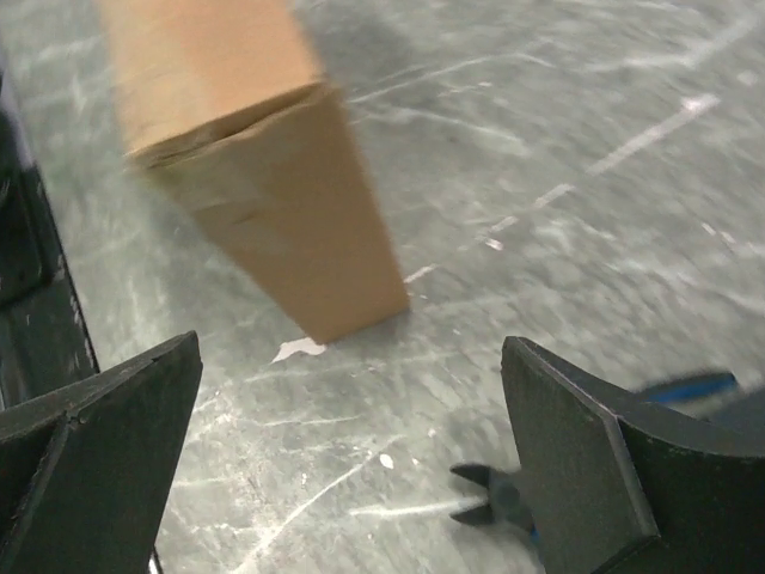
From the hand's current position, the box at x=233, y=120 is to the left.
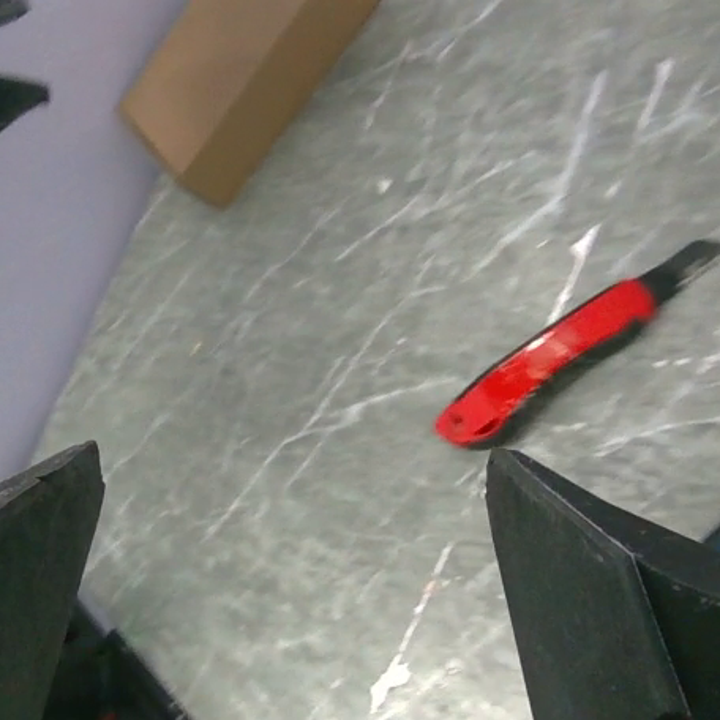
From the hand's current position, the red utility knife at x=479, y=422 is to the right.
